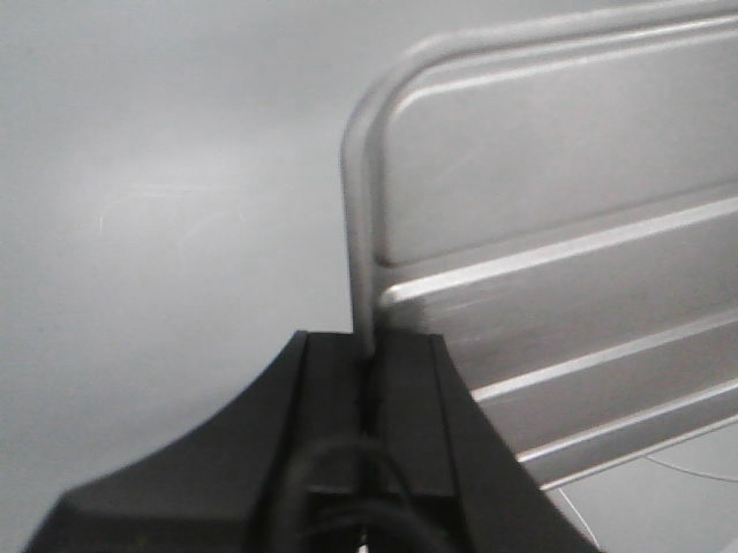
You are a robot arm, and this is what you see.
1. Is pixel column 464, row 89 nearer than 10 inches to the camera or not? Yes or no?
yes
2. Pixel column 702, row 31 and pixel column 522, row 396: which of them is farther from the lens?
pixel column 522, row 396
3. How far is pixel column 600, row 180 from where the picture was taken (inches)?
about 4.7 inches
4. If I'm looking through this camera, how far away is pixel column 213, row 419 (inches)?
about 3.3 inches
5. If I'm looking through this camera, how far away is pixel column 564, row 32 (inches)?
about 4.8 inches
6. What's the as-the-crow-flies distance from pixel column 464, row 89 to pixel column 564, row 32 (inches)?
about 1.1 inches
